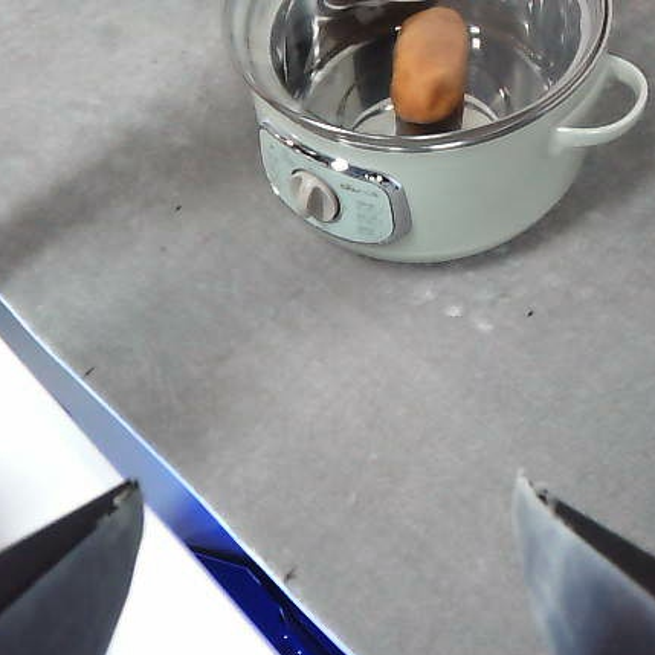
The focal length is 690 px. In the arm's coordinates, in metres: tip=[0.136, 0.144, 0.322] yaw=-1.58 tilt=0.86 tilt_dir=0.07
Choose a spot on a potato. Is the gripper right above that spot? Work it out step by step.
Potato: pixel (431, 63)
Where the gripper would land: (384, 653)
Offset right in the picture ≈ 0.044 m
Offset up in the picture ≈ 0.363 m
Picture right, in the arm's axes = (cos(yaw), sin(yaw)) = (cos(-1.58), sin(-1.58)) = (-0.009, -1.000)
Picture up, in the arm's axes = (-sin(yaw), cos(yaw)) = (1.000, -0.009)
Move = offset right × picture right + offset up × picture up = 0.044 × (-0.009, -1.000) + 0.363 × (1.000, -0.009) = (0.363, -0.047) m
Target = tip + move = (0.136, 0.144) + (0.363, -0.047) = (0.499, 0.097) m
Length of the move = √(0.363² + (-0.047)²) = 0.366 m
Lined up (within 0.02 m)? 0.366 ≥ 0.02, so no
